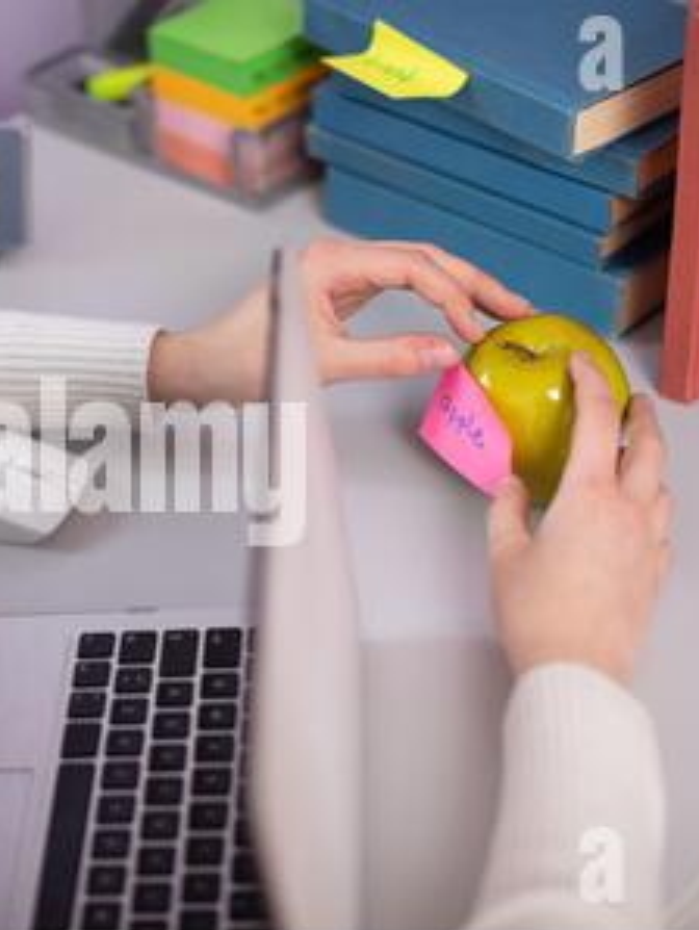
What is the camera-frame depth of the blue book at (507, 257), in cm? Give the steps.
Edge pixels: (322, 214), (663, 295)
Real size parallel to the image plane ≈ 21.2 cm
Size in pixels = sqrt((663 - 322)^2 + (295 - 214)^2) = 350 px
Focal length ≈ 1850 px
Depth = focal length * real size / size in pixels = 1850 * 21.2 / 350 = 112.1 cm
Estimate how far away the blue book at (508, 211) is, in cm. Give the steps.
Edge pixels: (308, 145), (661, 227)
Real size parallel to the image plane ≈ 22.1 cm
Size in pixels = sqrt((661 - 308)^2 + (227 - 145)^2) = 362 px
Depth = focal length * real size / size in pixels = 1850 * 22.1 / 362 = 112.9 cm
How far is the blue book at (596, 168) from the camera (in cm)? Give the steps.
Edge pixels: (324, 83), (679, 126)
Real size parallel to the image plane ≈ 21.3 cm
Size in pixels = sqrt((679 - 324)^2 + (126 - 83)^2) = 358 px
Depth = focal length * real size / size in pixels = 1850 * 21.3 / 358 = 110.1 cm
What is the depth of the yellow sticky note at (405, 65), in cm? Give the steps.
Edge pixels: (322, 59), (469, 77)
Real size parallel to the image plane ≈ 8.7 cm
Size in pixels = sqrt((469 - 322)^2 + (77 - 59)^2) = 148 px
Depth = focal length * real size / size in pixels = 1850 * 8.7 / 148 = 108.7 cm
